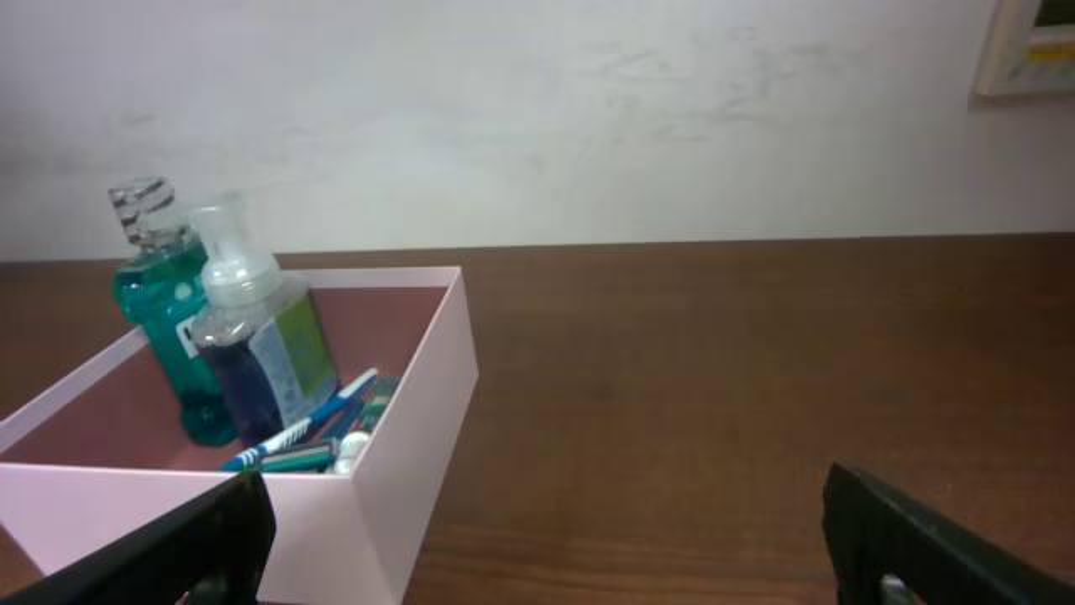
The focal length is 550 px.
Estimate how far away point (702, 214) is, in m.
0.597
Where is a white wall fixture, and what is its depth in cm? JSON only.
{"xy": [1028, 66], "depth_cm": 48.0}
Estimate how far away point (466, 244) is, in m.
0.655
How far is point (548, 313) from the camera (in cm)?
49.6
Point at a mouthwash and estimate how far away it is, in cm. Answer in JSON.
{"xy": [158, 291], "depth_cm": 31.7}
